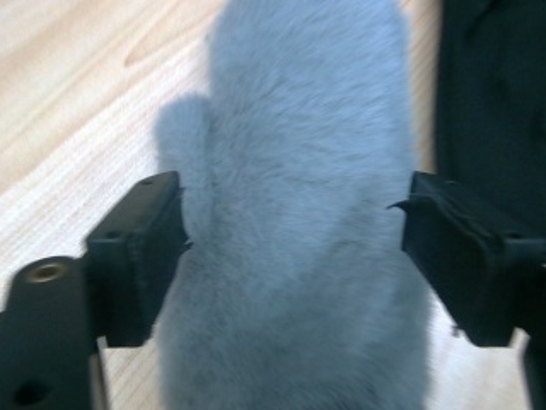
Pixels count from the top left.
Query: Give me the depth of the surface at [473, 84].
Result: 14.7 cm, roughly.
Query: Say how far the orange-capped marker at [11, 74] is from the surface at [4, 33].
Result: This image doesn't seem to have an orange-capped marker in it.
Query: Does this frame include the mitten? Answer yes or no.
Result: Yes.
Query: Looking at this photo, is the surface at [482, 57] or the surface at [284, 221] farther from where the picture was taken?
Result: The surface at [482, 57] is the more distant one.
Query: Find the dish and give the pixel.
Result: I can't tell, because I don't see any dish.
